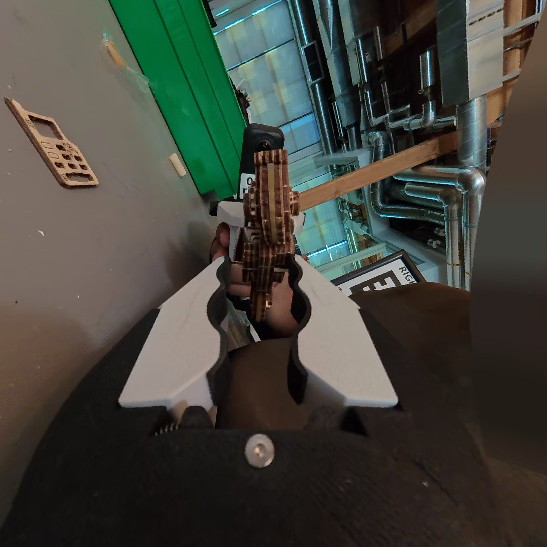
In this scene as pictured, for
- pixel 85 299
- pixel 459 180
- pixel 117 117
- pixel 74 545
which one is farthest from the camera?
pixel 459 180

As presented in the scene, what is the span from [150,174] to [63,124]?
3.58 inches

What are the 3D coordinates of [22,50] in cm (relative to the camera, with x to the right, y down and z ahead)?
(-13.1, -11.5, 12.8)

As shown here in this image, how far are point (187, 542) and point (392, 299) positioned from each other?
35.4cm

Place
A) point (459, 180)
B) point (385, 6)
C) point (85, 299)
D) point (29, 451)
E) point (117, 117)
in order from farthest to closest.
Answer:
point (385, 6), point (459, 180), point (117, 117), point (85, 299), point (29, 451)

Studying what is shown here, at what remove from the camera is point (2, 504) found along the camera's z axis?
0.059 m

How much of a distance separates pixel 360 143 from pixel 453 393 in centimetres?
519.8

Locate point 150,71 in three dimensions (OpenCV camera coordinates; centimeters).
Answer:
(-16.0, -26.1, 32.5)

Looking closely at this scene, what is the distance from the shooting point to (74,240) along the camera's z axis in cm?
11.4

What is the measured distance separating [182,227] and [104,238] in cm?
12.9

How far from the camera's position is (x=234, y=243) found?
0.197 meters

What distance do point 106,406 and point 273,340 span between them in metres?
0.293

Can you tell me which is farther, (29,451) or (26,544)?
(29,451)

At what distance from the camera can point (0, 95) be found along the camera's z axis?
0.104 metres

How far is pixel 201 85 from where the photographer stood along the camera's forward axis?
32.9cm

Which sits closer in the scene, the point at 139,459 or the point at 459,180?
the point at 139,459

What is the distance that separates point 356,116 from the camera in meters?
4.477

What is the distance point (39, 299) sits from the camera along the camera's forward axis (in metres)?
0.088

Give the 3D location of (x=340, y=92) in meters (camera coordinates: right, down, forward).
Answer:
(1.125, -3.068, 4.394)

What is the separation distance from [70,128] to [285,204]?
134 millimetres

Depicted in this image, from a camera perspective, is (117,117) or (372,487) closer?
(372,487)

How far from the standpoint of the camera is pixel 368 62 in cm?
378.0

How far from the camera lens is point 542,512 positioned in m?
0.152
